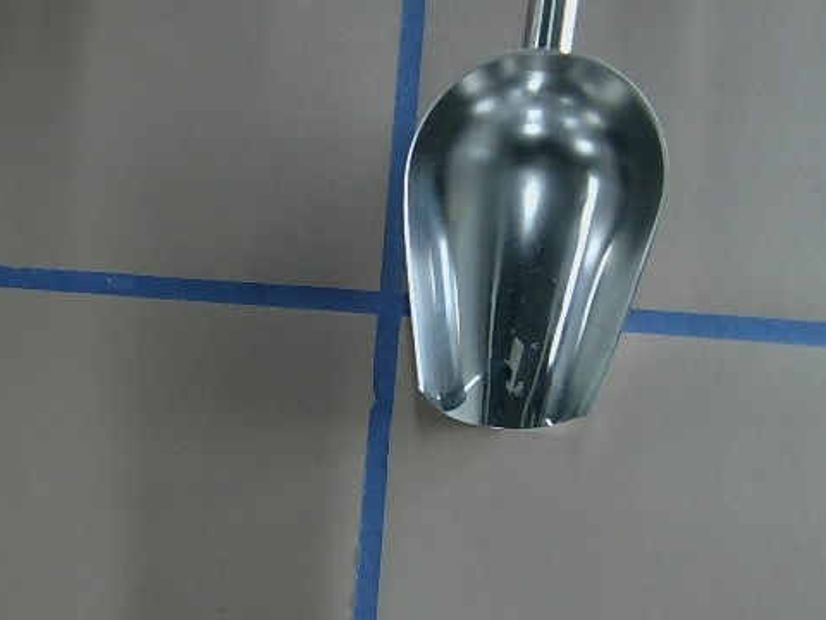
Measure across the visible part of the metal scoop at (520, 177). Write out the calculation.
Physical size ≈ 9.6 cm
Opposite edges: (406, 172), (661, 185)
Apparent size = √((661 − 406)² + (185 − 172)²) = 255 px
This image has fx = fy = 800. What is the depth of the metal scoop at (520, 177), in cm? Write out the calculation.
Depth = focal length × physical size ÷ apparent size = 800 × 9.6 ÷ 255 = 30.1 cm
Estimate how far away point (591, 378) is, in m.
0.314
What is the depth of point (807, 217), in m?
0.331
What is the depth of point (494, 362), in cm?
32.4
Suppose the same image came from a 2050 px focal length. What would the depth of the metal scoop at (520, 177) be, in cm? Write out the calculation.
Depth = focal length × physical size ÷ apparent size = 2050 × 9.6 ÷ 255 = 77.2 cm
